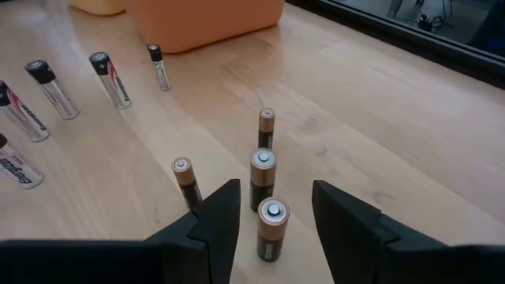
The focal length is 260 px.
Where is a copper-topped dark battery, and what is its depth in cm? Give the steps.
Pixel: (263, 161)
Endpoints: (250, 180), (274, 180)
Span in the image = 274 - 250 = 24 px
Physical span ≈ 1.3 cm
Distance from the camera = focal length * physical span / span in the image = 260 * 1.3 / 24 = 14.1 cm
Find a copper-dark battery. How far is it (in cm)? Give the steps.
Pixel: (274, 208)
Endpoints: (258, 229), (285, 230)
Span in the image = sqrt((285 - 258)^2 + (230 - 229)^2) = 27 px
Physical span ≈ 1.2 cm
Distance from the camera = focal length * physical span / span in the image = 260 * 1.2 / 27 = 11.6 cm
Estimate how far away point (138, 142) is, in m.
0.204
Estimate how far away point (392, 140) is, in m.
0.206
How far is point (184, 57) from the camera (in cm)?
29.0
